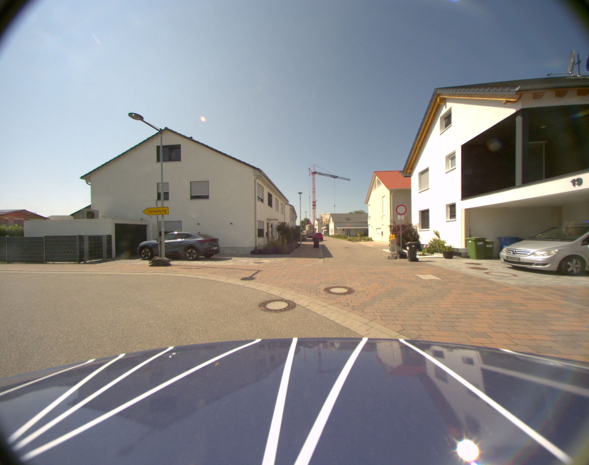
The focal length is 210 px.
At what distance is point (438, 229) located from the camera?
42.4 feet

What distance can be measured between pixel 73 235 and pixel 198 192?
7.59 metres

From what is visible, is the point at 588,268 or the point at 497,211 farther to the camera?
the point at 497,211

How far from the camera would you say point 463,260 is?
10.8 m

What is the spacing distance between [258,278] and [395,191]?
19175 mm

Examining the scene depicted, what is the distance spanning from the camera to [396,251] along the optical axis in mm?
14481

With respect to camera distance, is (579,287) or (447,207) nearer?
(579,287)

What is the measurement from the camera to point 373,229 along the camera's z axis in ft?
94.6

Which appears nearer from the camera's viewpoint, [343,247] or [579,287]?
[579,287]

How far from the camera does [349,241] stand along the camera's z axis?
31532mm

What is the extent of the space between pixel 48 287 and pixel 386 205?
25114 millimetres

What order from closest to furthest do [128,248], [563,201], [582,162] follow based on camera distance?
1. [563,201]
2. [582,162]
3. [128,248]

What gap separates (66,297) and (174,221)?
33.3 feet

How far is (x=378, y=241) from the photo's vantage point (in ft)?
87.3

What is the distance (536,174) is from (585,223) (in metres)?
2.99

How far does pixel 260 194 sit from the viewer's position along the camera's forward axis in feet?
53.8

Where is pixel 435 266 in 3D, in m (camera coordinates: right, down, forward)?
(6.18, 1.42, 9.15)

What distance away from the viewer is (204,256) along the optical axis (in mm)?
11244

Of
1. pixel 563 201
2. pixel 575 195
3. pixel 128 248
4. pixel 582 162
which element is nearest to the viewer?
pixel 575 195

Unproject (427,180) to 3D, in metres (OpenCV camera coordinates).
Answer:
(9.38, -3.88, 14.72)

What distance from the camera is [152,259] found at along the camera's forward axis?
1161 cm

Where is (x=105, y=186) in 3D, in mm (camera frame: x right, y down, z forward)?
(-14420, -3687, 15657)

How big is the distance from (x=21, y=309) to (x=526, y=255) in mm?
14205
